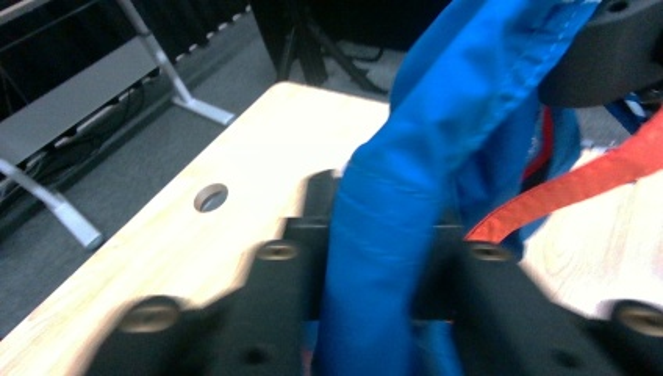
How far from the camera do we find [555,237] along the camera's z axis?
1.057 feet

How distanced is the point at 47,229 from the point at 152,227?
4.512 feet

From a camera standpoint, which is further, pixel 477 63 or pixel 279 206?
pixel 279 206

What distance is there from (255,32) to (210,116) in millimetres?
880

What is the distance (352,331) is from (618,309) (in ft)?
0.168

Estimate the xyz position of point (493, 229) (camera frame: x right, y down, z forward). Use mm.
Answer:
(49, 12, 103)

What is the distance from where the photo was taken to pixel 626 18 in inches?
2.39

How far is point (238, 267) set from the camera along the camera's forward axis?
14.97 inches

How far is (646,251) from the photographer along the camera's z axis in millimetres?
296

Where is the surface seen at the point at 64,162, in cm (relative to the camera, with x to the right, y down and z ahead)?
(-134.2, -13.2, 169.5)

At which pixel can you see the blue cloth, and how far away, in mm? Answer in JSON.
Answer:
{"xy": [460, 118], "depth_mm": 76}

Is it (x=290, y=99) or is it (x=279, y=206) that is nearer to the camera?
(x=279, y=206)

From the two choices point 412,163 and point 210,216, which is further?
point 210,216

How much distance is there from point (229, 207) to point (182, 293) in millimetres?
118

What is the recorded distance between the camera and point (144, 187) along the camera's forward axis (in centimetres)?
146.5

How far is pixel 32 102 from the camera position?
1.345m

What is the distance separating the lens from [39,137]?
138.0 cm

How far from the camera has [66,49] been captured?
145.0 centimetres
